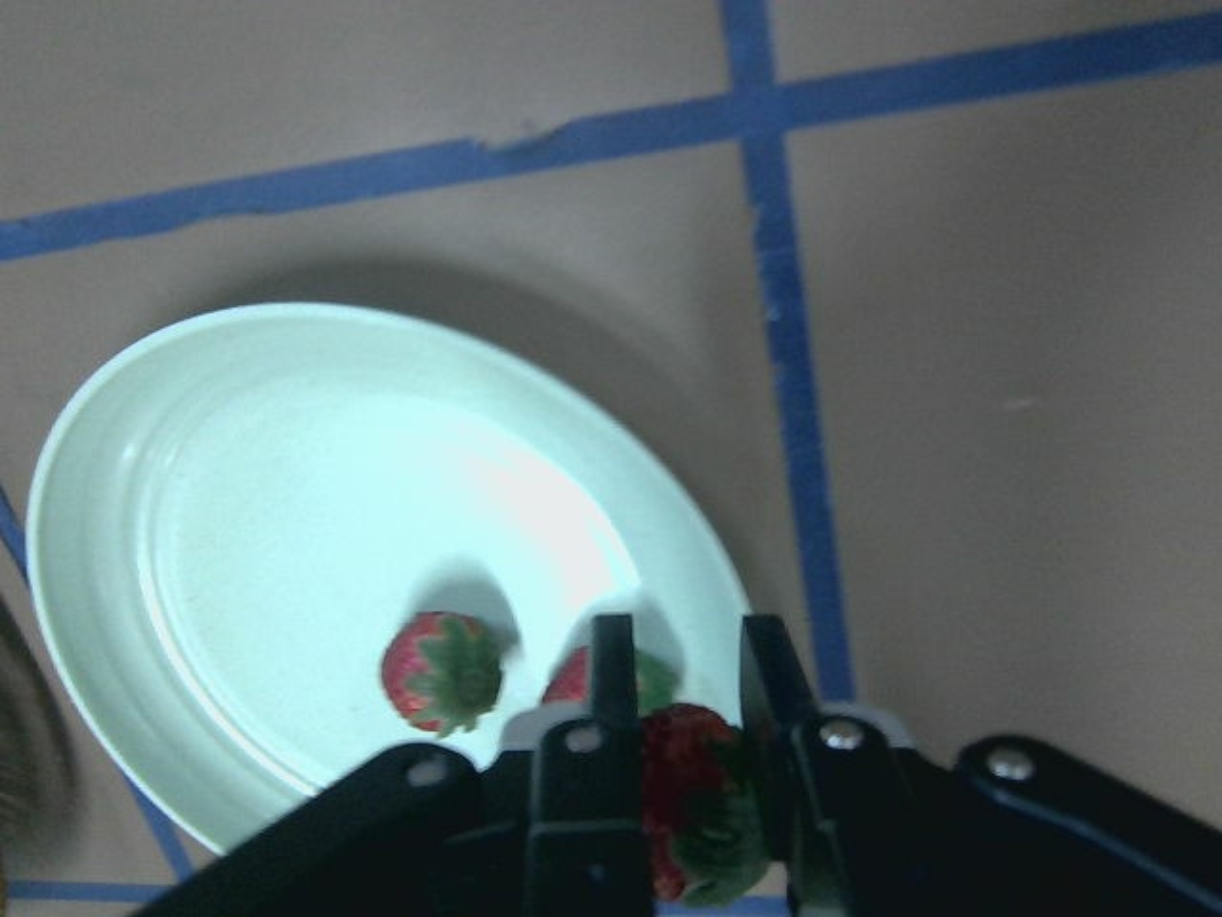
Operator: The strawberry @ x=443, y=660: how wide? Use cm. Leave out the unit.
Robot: 3.0
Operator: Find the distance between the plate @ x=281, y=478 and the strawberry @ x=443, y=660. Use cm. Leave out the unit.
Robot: 6.5
